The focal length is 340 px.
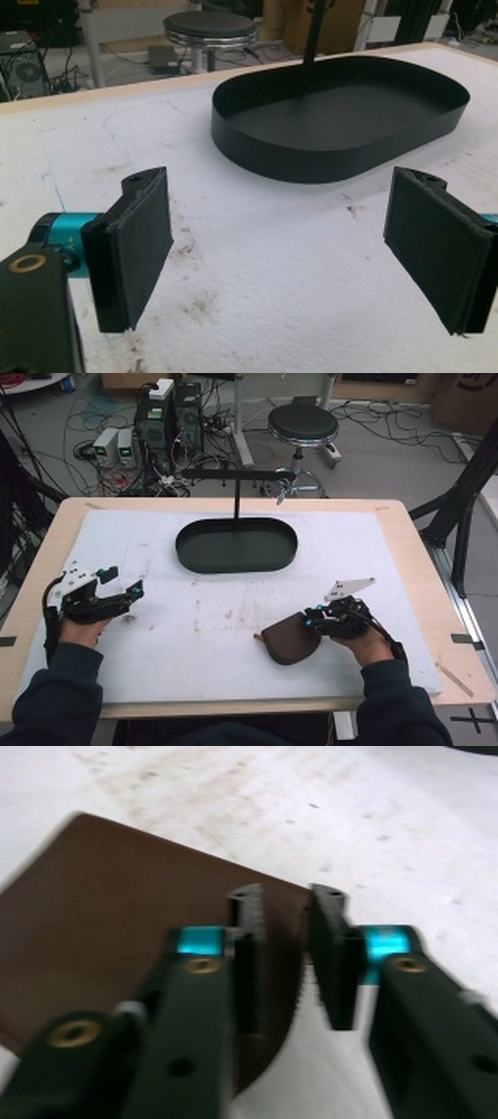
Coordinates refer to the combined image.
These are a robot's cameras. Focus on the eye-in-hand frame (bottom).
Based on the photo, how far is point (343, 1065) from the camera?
11.4 cm

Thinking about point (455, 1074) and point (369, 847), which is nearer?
point (455, 1074)

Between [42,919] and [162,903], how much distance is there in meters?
0.048

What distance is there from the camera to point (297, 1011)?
112 millimetres

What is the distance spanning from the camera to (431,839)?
0.493 ft

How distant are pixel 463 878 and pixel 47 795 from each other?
0.686 feet

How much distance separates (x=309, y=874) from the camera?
0.147m

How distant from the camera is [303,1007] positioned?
11.3cm

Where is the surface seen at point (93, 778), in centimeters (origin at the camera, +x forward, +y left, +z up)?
(18.5, 8.5, 8.5)

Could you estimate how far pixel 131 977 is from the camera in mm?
120

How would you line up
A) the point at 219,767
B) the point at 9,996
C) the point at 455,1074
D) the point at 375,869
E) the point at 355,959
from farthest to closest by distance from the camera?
the point at 219,767, the point at 375,869, the point at 9,996, the point at 355,959, the point at 455,1074

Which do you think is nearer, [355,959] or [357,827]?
[355,959]

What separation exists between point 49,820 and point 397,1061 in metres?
0.190

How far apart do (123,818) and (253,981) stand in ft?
0.419

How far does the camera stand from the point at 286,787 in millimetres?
171

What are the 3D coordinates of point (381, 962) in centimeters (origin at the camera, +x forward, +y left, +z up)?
(7.6, -3.0, -0.7)

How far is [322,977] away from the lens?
9.7 centimetres
